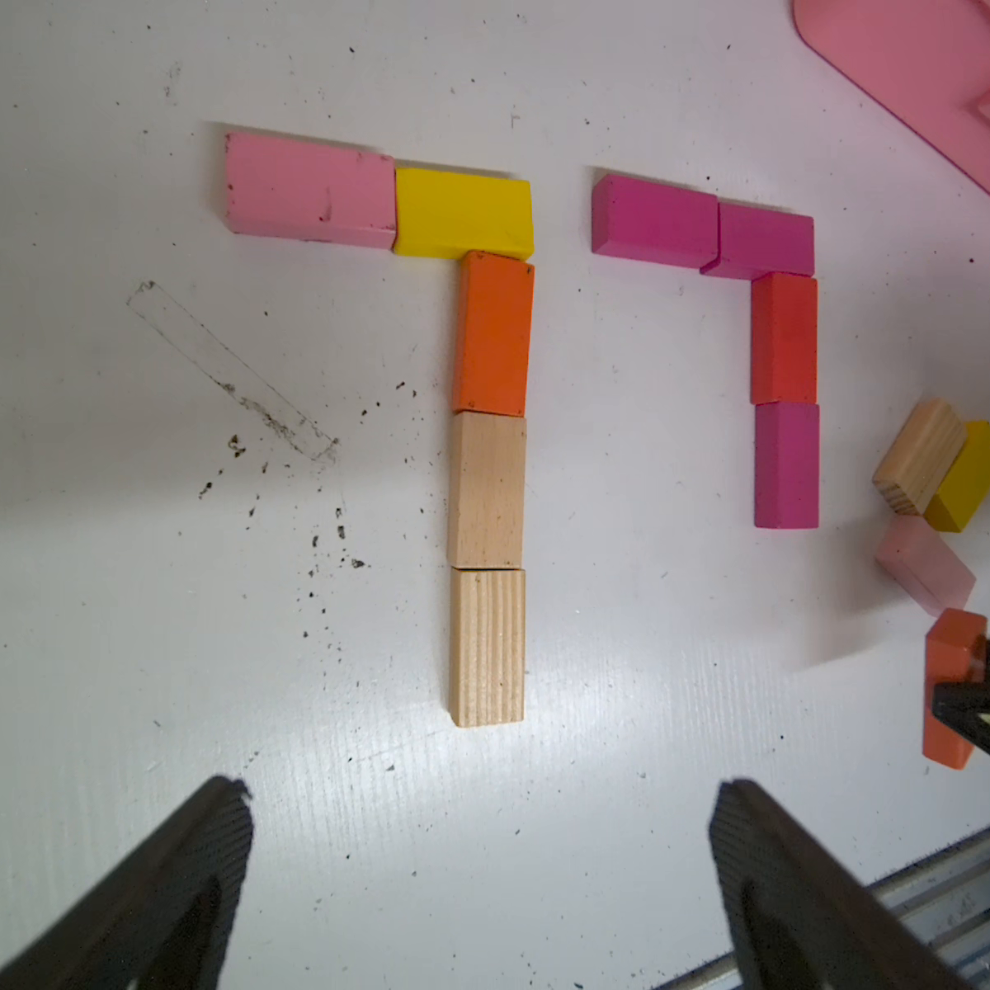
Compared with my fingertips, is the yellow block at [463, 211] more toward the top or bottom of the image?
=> top
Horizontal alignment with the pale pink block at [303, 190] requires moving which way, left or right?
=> left
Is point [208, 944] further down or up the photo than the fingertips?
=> down
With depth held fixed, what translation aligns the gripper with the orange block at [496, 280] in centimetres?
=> right: 0.5 cm, up: 5.8 cm
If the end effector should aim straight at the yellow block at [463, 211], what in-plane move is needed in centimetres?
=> left: 0.9 cm, up: 8.2 cm
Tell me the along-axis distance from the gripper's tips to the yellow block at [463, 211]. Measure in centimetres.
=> 18.2 cm
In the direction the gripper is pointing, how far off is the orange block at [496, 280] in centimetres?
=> 17.5 cm
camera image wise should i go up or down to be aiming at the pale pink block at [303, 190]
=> up
